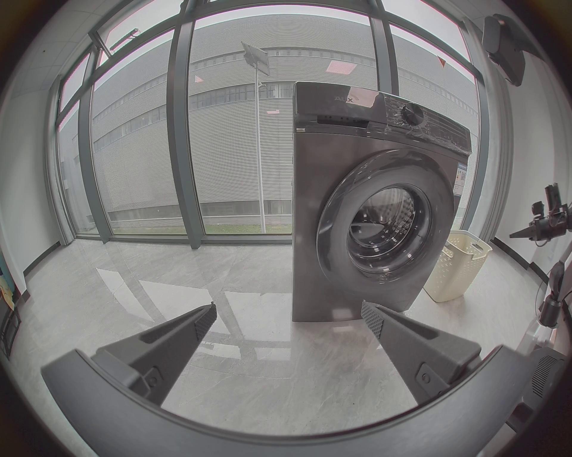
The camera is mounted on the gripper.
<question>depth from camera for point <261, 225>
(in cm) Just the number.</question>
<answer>125.5</answer>
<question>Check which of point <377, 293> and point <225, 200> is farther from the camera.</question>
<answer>point <225, 200></answer>
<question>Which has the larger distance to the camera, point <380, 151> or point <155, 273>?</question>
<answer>point <155, 273></answer>
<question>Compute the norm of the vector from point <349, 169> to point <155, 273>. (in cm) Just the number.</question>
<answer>128.1</answer>
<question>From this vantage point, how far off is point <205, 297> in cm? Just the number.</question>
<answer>73.6</answer>
